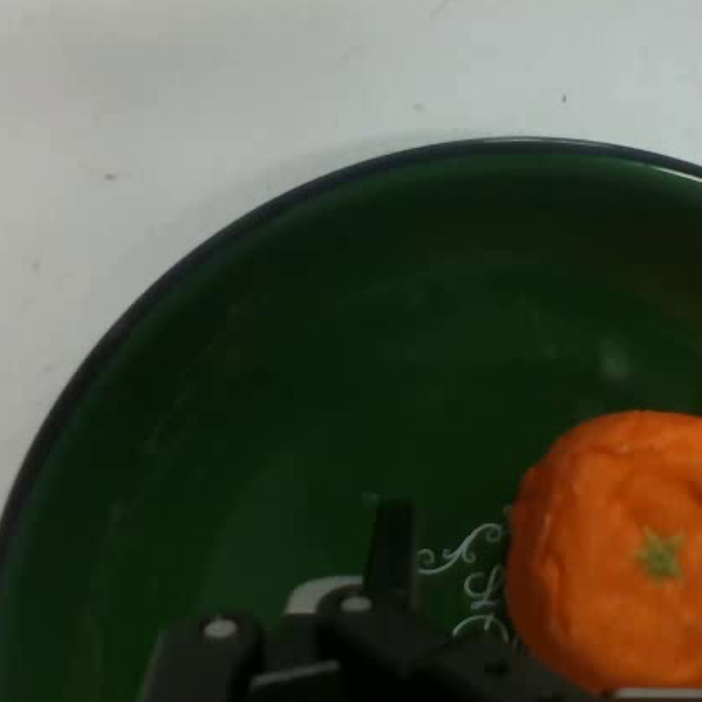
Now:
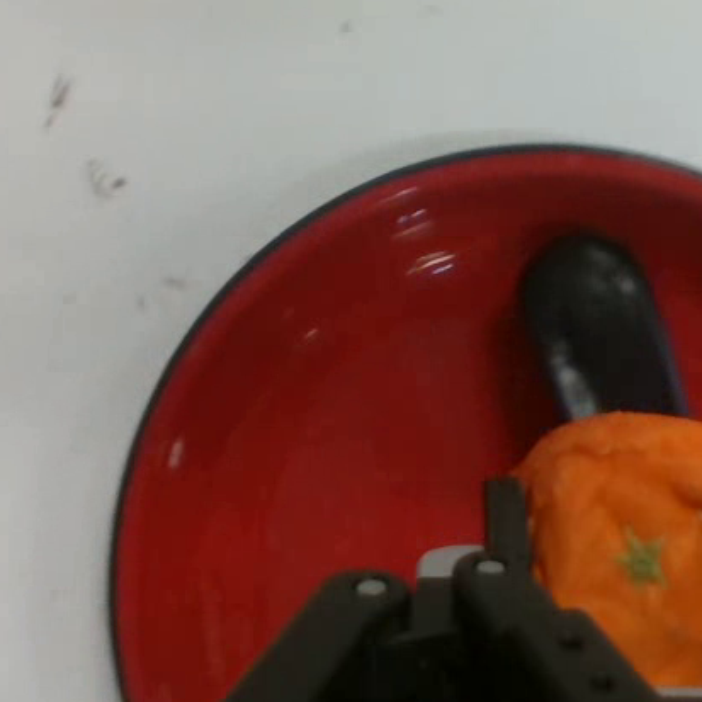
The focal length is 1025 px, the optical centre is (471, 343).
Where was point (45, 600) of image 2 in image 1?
out of view
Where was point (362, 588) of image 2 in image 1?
on the gripper
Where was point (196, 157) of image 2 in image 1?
out of view
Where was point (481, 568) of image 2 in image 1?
on the gripper
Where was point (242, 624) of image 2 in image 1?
out of view
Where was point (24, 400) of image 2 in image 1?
out of view
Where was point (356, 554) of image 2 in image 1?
out of view
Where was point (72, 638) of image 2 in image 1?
out of view
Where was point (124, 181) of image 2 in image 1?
out of view
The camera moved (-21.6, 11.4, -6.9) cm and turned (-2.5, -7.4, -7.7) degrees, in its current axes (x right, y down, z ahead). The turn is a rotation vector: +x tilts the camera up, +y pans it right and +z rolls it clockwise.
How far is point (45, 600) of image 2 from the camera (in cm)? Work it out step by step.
Same point in image 1: out of view, so can't triangulate
Depth by eye ≈ 33.1 cm
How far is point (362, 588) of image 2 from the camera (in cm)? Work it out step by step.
Same point in image 1: it moves with the camera, so can't triangulate
Depth by eye ≈ 13.3 cm
